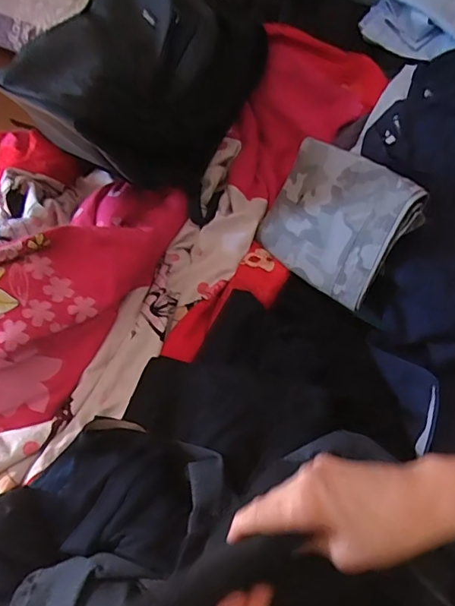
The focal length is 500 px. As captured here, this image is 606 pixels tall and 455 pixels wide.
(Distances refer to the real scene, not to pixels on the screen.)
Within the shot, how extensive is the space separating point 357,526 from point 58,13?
1323mm

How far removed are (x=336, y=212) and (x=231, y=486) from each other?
44.7cm

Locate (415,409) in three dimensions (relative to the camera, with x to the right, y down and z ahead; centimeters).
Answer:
(26.2, 14.9, 67.6)

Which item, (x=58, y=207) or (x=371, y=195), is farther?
(x=58, y=207)

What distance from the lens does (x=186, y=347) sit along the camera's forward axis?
2.500 feet

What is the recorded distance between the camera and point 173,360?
75.9 centimetres

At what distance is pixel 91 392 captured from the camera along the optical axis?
73.8cm

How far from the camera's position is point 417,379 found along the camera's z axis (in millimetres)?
686

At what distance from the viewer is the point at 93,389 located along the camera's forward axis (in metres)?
0.739

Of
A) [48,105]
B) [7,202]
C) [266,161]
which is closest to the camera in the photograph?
[48,105]

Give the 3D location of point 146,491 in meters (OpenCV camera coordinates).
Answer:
(-0.101, 0.234, 0.611)

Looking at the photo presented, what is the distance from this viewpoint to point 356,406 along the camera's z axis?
68.3 cm

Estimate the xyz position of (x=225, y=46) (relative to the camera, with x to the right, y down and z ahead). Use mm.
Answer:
(-3, -446, 907)

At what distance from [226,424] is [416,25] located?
0.743 metres

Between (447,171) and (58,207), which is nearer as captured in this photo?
(447,171)

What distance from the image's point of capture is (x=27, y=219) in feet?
2.793

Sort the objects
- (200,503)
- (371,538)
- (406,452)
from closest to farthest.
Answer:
(371,538), (200,503), (406,452)

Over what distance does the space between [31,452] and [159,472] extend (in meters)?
0.198

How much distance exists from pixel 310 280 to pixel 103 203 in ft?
1.210

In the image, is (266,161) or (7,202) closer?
(7,202)

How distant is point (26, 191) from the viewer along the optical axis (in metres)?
0.918

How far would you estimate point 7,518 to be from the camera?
2.114ft

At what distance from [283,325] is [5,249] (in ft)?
1.375
